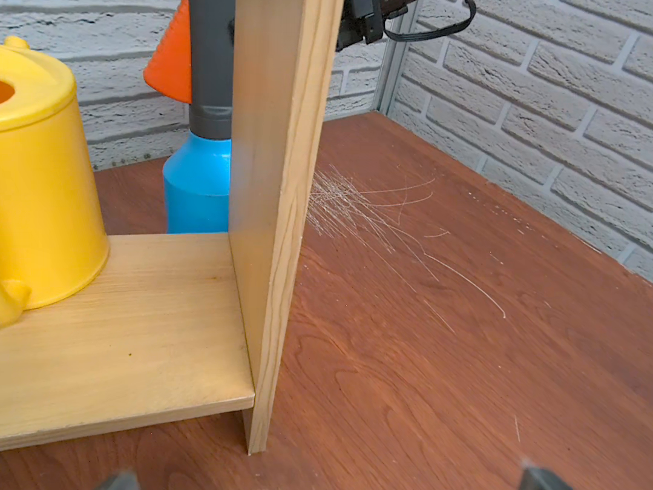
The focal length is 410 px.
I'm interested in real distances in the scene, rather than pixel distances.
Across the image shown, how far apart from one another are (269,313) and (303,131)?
0.091m

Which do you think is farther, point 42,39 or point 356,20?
point 42,39

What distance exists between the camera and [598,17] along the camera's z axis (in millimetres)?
549

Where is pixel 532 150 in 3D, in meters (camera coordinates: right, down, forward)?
(0.335, -0.142, 0.660)

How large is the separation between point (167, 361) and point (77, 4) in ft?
1.261

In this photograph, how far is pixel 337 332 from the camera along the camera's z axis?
38.4 centimetres

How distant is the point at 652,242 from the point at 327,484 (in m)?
0.574

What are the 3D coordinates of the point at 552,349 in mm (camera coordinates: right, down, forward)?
(236, 102, 420)

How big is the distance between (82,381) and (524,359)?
0.378 meters

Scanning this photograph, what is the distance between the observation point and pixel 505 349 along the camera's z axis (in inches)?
15.98

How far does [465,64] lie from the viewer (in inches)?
27.66

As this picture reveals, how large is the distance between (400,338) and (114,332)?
0.249 metres

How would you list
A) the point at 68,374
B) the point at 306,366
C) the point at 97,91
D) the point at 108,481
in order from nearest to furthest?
the point at 108,481 < the point at 68,374 < the point at 306,366 < the point at 97,91

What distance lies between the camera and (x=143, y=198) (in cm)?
46.9

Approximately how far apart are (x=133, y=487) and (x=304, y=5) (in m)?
0.122

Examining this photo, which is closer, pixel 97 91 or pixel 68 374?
pixel 68 374

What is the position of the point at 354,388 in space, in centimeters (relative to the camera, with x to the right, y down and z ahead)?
(2.4, 11.5, 34.4)

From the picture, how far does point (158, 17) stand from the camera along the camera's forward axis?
0.488m

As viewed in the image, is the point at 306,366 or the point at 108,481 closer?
the point at 108,481

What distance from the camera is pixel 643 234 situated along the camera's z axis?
58.3 centimetres

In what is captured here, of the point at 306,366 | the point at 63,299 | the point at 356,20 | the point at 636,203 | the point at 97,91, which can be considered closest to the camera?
the point at 63,299

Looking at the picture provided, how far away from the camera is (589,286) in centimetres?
50.8

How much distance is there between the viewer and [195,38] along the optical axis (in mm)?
287
